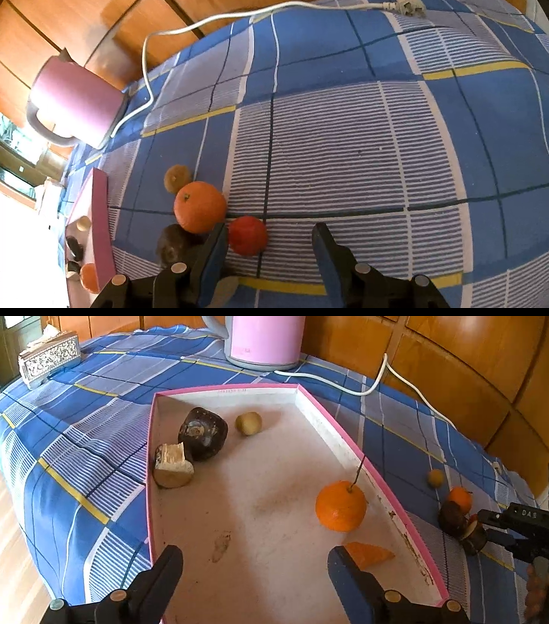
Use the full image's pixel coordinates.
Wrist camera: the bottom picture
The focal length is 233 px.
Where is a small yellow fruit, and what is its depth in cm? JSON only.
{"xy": [248, 422], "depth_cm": 23.0}
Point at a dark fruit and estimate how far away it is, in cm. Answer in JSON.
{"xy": [203, 433], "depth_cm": 19.9}
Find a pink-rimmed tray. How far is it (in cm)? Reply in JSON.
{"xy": [336, 433], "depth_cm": 23.3}
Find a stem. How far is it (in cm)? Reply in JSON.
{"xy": [351, 487], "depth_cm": 16.3}
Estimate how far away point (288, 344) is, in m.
0.347
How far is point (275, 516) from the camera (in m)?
0.182
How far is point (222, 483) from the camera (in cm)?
19.7
